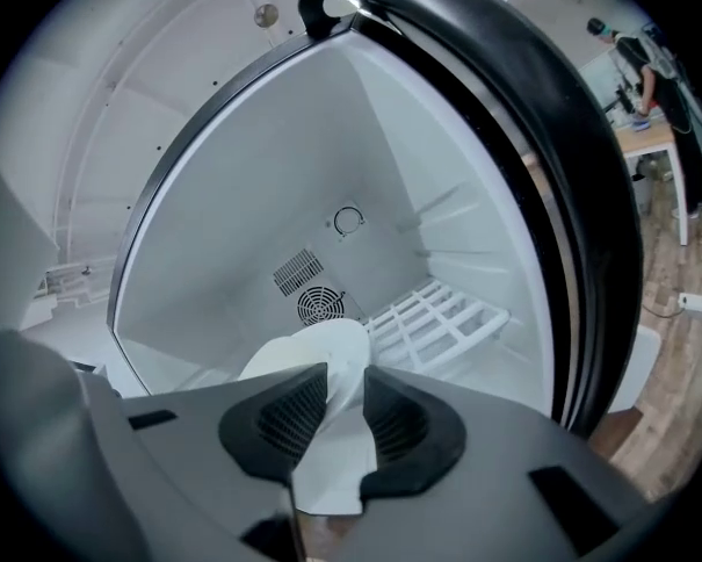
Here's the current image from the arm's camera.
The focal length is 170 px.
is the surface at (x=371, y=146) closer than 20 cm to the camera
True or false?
true
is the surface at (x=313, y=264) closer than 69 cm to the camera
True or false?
true
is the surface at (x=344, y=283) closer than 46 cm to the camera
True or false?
true
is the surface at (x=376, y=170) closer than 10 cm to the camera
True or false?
false
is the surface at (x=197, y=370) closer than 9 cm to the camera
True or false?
false
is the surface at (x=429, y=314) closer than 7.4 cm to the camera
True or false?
false
